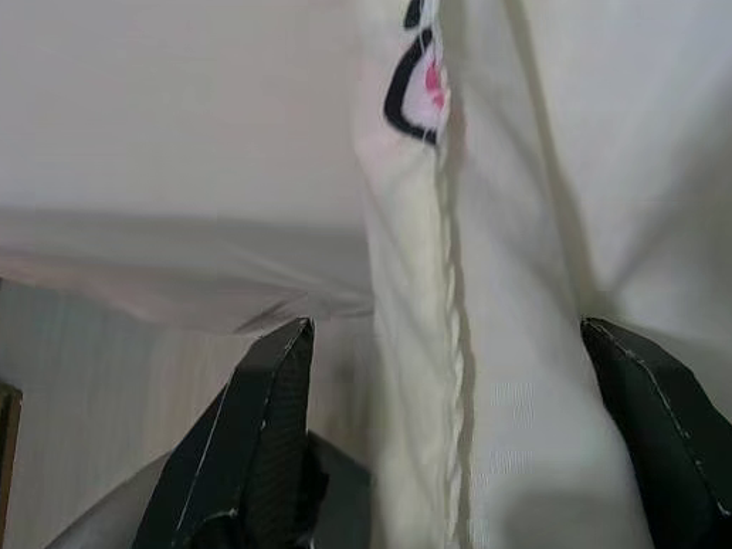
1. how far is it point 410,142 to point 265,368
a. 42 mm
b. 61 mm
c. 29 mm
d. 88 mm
a
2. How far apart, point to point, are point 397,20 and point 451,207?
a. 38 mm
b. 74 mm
a
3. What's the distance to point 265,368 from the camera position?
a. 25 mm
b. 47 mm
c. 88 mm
c
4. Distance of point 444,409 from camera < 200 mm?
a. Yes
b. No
a
